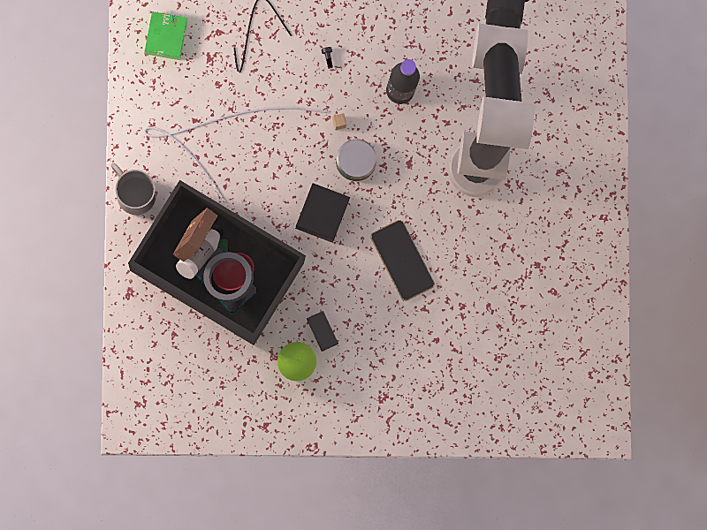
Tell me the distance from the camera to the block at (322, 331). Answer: The block at (322, 331) sits about 527 centimeters away.
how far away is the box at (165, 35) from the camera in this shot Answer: Close to 533 centimeters.
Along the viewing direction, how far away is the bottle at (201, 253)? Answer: Estimated at 519 centimeters.
